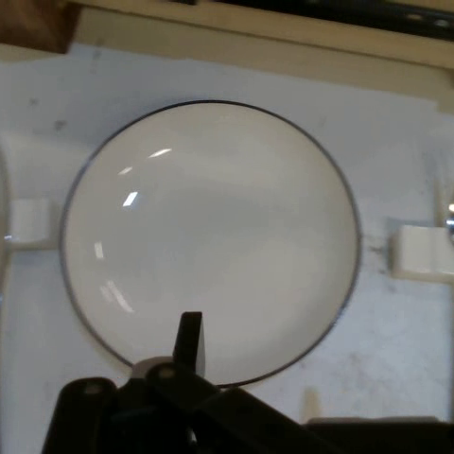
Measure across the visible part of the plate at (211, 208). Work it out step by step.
True size ≈ 18.3 cm
Edges: (66, 207), (357, 272)
Size in the image = √((357 - 66)² + (272 - 207)²) = 298 px
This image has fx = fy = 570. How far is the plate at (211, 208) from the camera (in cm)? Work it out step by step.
Depth = focal length · true size / size in the image = 570 · 18.3 / 298 = 35.0 cm
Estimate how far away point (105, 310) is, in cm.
35.2
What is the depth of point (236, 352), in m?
0.354
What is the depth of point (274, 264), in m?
0.372
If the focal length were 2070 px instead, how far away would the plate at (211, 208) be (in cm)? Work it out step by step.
Depth = focal length · true size / size in the image = 2070 · 18.3 / 298 = 127.1 cm
